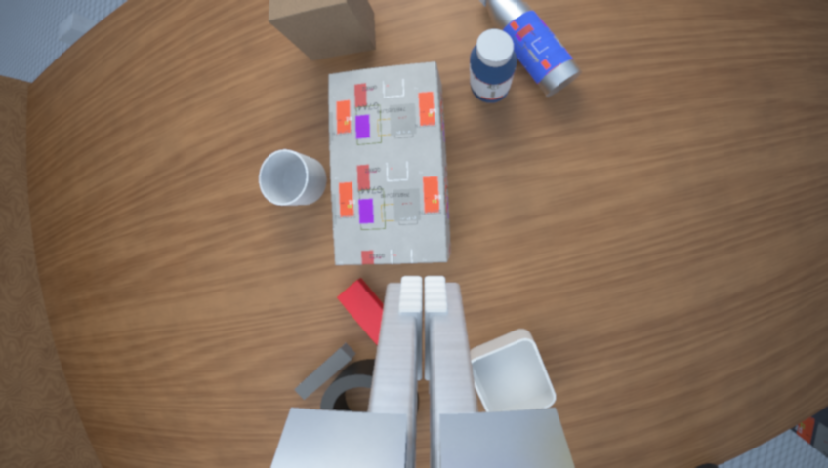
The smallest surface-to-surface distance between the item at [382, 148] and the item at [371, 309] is 23 mm.
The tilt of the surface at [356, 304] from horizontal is 0°.
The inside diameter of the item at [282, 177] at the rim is 54 mm.
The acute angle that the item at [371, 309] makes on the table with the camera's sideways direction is 50°.
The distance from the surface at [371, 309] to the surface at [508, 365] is 163 mm.
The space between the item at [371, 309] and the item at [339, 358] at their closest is 33 mm.
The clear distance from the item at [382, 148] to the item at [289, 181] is 29 mm.
